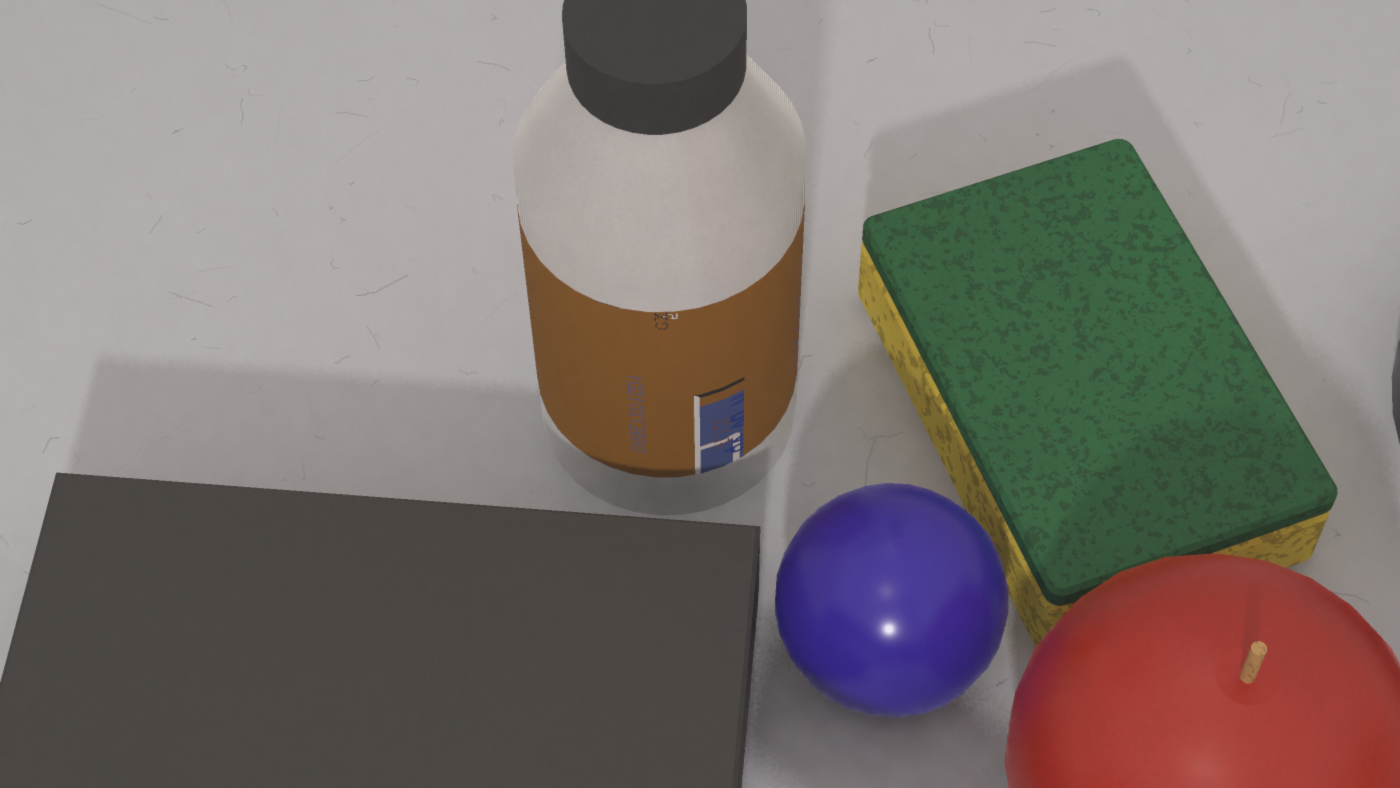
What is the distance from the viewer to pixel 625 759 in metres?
0.430

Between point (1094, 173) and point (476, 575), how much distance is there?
152 millimetres

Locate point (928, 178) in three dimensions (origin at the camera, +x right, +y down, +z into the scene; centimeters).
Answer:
(4.9, -4.6, 53.3)

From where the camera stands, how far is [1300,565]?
48.2 cm

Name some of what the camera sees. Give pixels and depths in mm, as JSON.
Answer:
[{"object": "ball", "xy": [891, 600], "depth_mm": 434}]

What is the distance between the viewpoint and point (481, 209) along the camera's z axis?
53.0cm

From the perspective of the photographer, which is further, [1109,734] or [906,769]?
[906,769]

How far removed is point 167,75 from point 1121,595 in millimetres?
254

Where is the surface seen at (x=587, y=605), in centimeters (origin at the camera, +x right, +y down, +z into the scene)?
(-2.0, 3.8, 44.6)

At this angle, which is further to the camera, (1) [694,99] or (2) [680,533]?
(2) [680,533]

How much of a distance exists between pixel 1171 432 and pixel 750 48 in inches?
5.61

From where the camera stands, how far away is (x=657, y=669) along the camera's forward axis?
43.9 centimetres

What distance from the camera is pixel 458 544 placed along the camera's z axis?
45.2 centimetres

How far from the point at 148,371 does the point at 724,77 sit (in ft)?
0.545

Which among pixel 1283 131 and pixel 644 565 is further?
pixel 1283 131

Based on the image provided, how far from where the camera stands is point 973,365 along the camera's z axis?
1.564 ft

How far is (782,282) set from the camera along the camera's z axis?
44.2 centimetres

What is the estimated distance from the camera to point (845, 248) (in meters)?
0.523
